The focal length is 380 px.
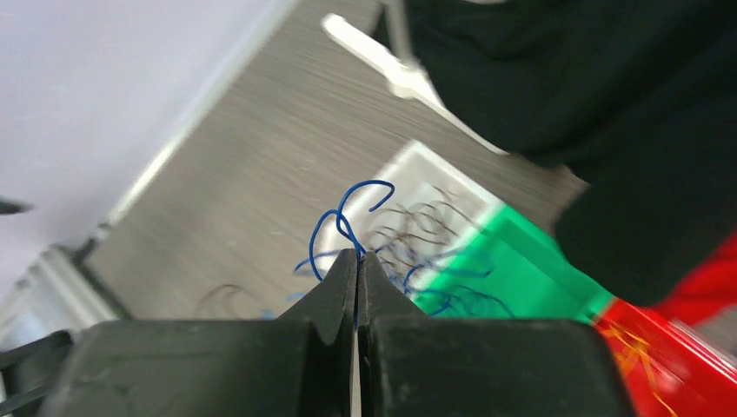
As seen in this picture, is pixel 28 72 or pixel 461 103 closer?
pixel 461 103

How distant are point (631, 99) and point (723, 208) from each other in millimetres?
71

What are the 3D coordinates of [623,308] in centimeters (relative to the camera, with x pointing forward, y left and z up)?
(30.3, -21.2, -7.8)

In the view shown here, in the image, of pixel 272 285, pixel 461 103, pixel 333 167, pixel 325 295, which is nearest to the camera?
pixel 325 295

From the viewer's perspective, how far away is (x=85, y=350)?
0.033m

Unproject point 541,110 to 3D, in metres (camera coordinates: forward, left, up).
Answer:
(0.349, -0.166, 0.096)

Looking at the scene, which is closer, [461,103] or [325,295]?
[325,295]

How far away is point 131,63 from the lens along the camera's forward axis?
0.607 meters

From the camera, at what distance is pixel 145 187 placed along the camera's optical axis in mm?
626

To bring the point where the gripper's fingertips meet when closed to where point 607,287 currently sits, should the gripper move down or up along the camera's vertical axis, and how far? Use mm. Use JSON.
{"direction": "down", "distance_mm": 33}

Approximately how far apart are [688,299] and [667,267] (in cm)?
18.9

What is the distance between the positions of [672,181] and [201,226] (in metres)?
0.551

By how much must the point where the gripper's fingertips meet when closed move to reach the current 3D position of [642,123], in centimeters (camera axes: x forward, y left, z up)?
(4.1, -14.6, 6.4)

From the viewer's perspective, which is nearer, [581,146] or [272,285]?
[581,146]

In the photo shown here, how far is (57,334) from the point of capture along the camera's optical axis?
1.365 feet

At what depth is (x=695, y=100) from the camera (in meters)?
0.150

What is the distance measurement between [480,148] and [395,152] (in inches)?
4.32

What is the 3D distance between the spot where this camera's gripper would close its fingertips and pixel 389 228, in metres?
0.317

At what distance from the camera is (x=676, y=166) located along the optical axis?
0.530 ft

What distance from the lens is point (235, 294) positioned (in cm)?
50.3

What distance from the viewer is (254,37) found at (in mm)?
760

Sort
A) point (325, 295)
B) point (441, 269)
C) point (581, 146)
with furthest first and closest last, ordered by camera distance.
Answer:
1. point (441, 269)
2. point (581, 146)
3. point (325, 295)

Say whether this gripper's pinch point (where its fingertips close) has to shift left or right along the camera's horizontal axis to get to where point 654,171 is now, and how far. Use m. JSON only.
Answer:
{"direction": "right", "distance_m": 0.139}

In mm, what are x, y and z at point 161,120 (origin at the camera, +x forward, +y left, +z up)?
(692, 375, 172)

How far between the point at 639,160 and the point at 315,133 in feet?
1.450

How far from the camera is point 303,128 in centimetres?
57.3

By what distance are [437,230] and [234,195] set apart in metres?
0.309
